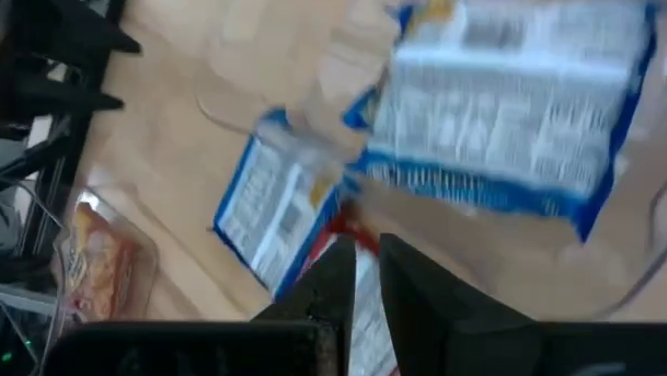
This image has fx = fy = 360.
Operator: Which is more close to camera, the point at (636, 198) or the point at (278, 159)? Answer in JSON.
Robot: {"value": "point at (636, 198)"}
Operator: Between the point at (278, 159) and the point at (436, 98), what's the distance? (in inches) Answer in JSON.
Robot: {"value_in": 5.6}
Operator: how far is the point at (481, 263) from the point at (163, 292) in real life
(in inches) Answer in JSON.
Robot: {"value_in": 14.1}
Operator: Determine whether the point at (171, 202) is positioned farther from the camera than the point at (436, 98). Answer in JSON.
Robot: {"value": true}
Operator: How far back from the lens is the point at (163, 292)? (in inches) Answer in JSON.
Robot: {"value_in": 16.4}
